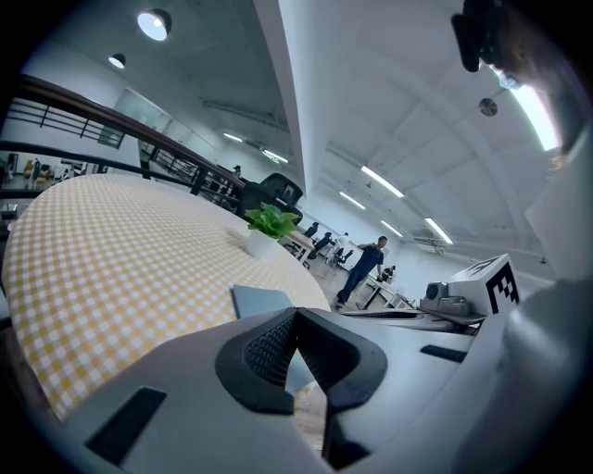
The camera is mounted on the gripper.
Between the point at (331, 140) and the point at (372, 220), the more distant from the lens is the point at (372, 220).
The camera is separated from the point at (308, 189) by 517 cm.
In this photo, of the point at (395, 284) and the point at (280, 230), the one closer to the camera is the point at (280, 230).
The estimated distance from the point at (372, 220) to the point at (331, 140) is 348 cm.
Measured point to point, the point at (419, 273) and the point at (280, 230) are 643 cm apart.
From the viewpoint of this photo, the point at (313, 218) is 545 cm away.
